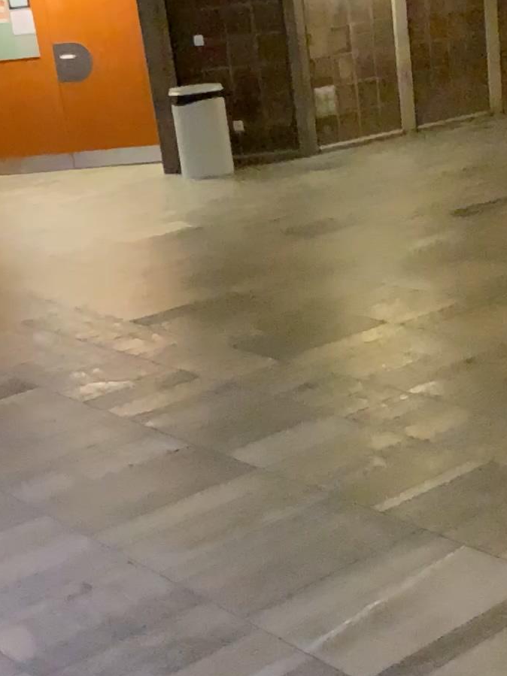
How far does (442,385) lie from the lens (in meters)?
4.17

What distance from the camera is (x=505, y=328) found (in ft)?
15.3

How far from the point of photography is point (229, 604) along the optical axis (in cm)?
285

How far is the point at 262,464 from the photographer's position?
3688 millimetres

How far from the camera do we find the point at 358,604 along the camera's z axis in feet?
9.06

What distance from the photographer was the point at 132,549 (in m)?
3.23

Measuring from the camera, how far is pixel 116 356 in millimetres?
5017

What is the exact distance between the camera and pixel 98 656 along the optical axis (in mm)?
2707
